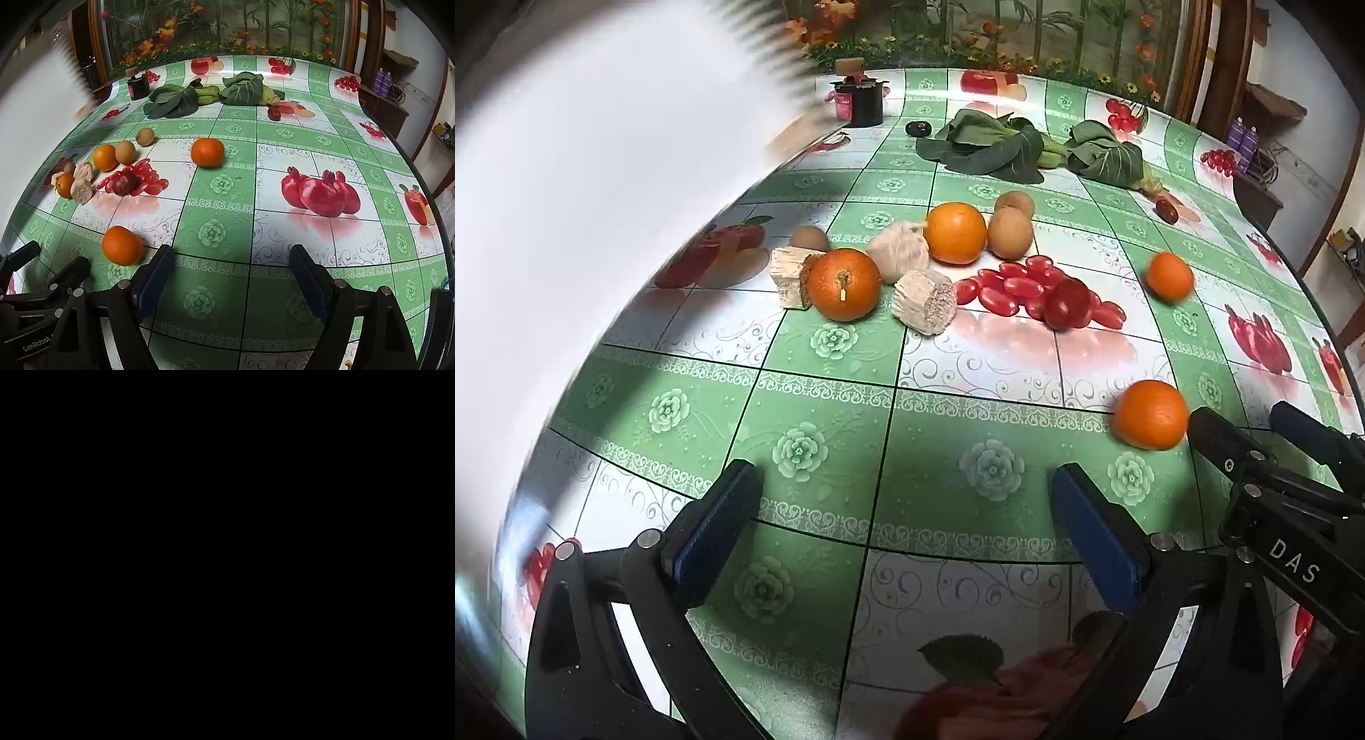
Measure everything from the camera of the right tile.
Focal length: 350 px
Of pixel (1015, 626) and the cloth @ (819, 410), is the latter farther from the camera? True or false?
true

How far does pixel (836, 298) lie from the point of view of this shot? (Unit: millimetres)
136 millimetres, roughly.

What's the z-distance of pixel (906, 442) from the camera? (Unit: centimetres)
Pixel (906, 442) sits about 12.2 centimetres away.

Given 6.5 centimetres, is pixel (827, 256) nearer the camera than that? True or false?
false

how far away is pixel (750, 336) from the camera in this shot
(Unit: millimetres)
Around 150 millimetres.

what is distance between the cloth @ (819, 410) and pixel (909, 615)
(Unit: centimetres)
I get 7.9 centimetres.

